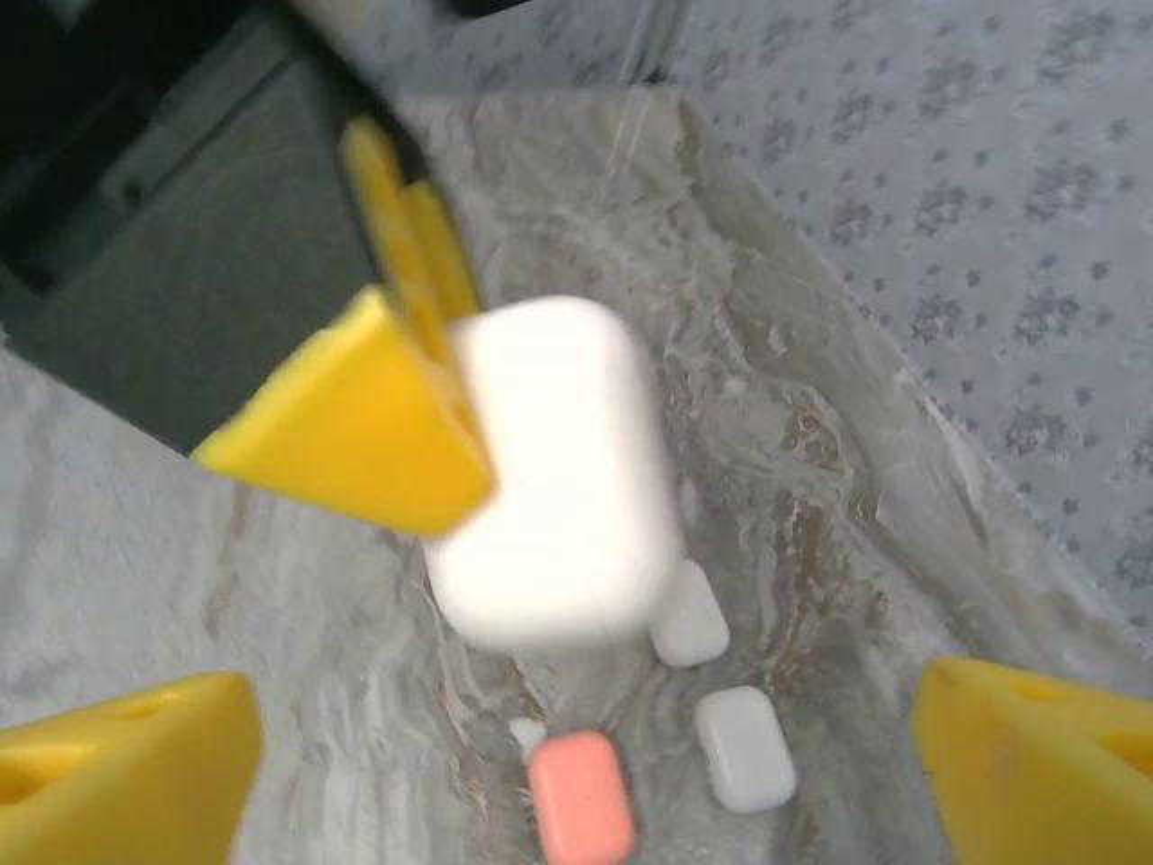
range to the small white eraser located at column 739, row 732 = 36 centimeters
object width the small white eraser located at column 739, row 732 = 4 centimeters
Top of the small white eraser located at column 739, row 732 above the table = 2 centimeters
